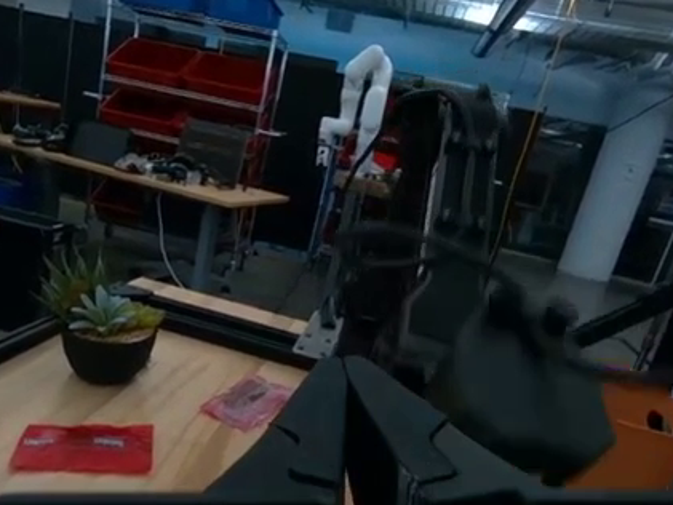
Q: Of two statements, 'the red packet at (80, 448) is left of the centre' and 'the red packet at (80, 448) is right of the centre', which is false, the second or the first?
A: The second
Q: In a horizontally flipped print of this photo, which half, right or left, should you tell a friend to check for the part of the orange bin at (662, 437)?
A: Left
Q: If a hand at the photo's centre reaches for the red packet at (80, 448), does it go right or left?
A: Left
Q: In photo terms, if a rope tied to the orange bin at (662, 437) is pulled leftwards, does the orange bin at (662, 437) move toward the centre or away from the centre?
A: Toward the centre
